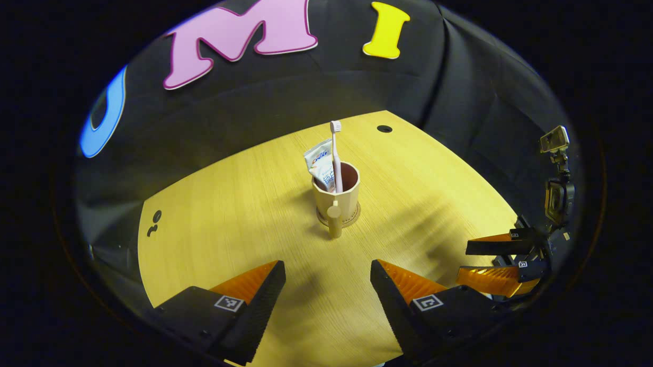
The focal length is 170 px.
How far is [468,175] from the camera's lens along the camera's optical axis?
39.1 centimetres

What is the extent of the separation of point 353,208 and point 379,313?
227 millimetres

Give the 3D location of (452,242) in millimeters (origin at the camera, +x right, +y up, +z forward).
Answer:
(261, -135, 260)

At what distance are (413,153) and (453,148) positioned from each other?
383 millimetres

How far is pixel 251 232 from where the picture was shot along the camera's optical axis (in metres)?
0.314

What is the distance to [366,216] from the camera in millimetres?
327

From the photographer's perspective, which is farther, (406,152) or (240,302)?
(406,152)

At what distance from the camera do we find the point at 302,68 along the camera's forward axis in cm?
33.2

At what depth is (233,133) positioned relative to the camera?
41.6 centimetres

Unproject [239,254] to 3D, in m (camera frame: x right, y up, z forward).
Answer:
(-0.175, -0.161, 0.280)

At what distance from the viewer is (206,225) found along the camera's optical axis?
327 millimetres

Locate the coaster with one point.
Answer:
(354,215)

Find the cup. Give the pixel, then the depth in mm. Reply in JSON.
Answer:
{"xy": [341, 197], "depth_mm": 243}

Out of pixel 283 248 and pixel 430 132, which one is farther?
pixel 430 132

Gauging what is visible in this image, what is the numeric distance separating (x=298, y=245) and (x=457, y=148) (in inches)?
31.29

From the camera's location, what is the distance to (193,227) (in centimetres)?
32.1

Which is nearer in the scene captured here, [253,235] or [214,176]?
[253,235]

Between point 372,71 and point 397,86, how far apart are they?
0.458 feet

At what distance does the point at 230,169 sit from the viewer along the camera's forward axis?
0.453 m
